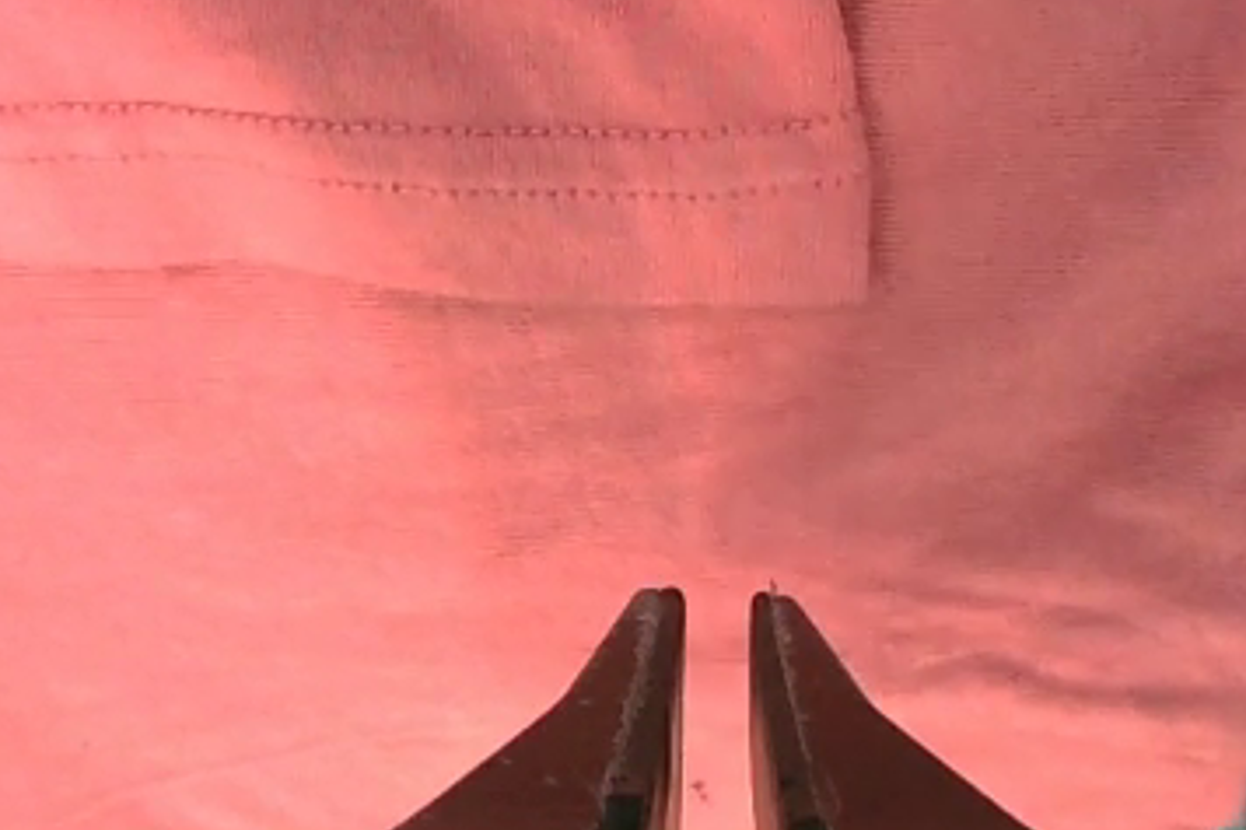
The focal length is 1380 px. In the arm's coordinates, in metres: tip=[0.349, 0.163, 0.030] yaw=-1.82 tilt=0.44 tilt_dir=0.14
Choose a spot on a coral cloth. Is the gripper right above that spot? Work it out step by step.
Coral cloth: at (320, 145)
Where the gripper would land: (738, 546)
Offset right in the picture ~ -0.045 m
Offset up in the picture ~ 0.047 m
Picture right, in the arm's axes = (cos(yaw), sin(yaw)) = (cos(-1.82), sin(-1.82)) = (-0.247, -0.969)
Picture up, in the arm's axes = (-sin(yaw), cos(yaw)) = (0.969, -0.247)
Move = offset right * picture right + offset up * picture up = -0.045 * (-0.247, -0.969) + 0.047 * (0.969, -0.247) = (0.057, 0.032) m
New position = tip + move = (0.349, 0.163) + (0.057, 0.032) = (0.406, 0.195) m
Length of the move = sqrt(0.057**2 + 0.032**2) = 0.065 m
Lined up (within 0.02 m)? 0.065 >= 0.02, so no
